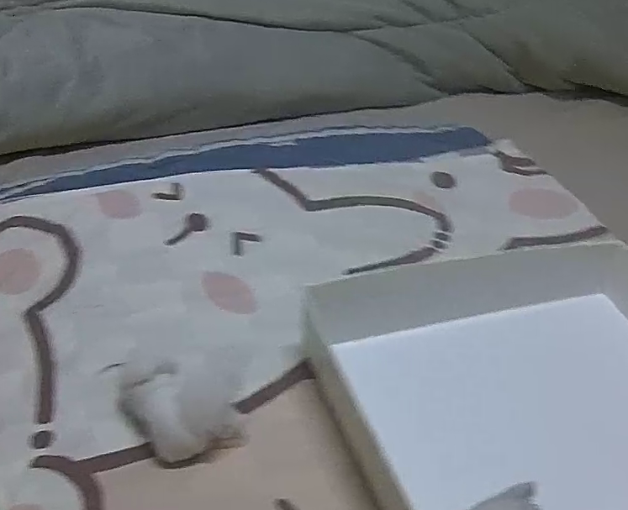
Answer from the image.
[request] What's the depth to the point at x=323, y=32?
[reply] 0.74 m.
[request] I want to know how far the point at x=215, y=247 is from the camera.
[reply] 0.48 m.
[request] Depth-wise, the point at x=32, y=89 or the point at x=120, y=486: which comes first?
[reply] The point at x=120, y=486.
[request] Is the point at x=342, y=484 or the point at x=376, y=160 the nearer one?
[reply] The point at x=342, y=484.
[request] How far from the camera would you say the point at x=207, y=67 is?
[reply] 0.68 m.
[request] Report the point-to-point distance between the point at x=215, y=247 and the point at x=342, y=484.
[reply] 0.22 m.
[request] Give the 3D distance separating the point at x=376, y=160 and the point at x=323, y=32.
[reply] 0.22 m.
